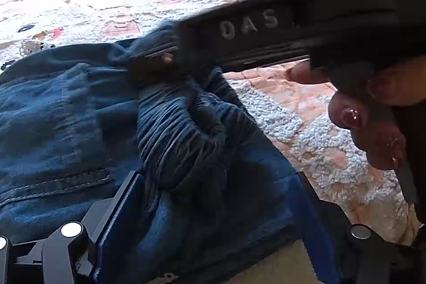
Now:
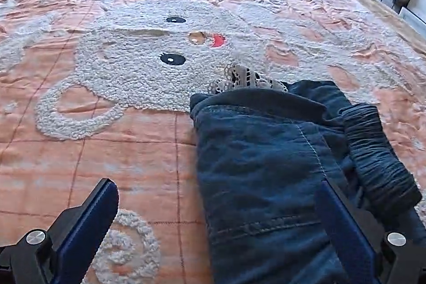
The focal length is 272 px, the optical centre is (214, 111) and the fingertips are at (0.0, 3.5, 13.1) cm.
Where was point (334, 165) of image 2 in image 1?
[87, 112]
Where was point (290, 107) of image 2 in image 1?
[70, 59]
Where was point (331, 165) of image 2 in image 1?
[83, 113]
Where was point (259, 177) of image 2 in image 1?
[3, 147]
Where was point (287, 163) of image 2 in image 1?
[32, 123]
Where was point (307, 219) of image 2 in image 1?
[40, 189]
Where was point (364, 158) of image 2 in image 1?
[149, 102]
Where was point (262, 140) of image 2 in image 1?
[18, 105]
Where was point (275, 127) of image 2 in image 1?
[40, 86]
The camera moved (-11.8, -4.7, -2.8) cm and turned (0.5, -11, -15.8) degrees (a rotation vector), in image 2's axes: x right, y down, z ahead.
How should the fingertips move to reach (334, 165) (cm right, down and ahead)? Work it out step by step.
In image 1: (87, 112)
Lens distortion: too large to triangulate
Estimated depth ≈ 16.4 cm
Right of the camera ≈ 7.9 cm
Down from the camera ≈ 3.6 cm
Offset = (right, down, depth) - fingertips = (7.9, 3.6, 16.4) - (0.0, 3.5, 13.1) = (7.9, 0.1, 3.3) cm
Between the fingers? no
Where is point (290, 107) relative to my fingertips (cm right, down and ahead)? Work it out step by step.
In image 1: (70, 59)
Lens distortion: too large to triangulate
Estimated depth ≈ 21.3 cm
Right of the camera = (x - centre x) * depth / focal length = (290 - 214) * 21.3 / 272 = 6.0 cm
Down from the camera = (y - centre y) * depth / focal length = (107 - 111) * 21.3 / 272 = -0.3 cm
Offset = (right, down, depth) - fingertips = (6.0, -0.3, 21.3) - (0.0, 3.5, 13.1) = (6.0, -3.8, 8.2) cm
Between the fingers? no
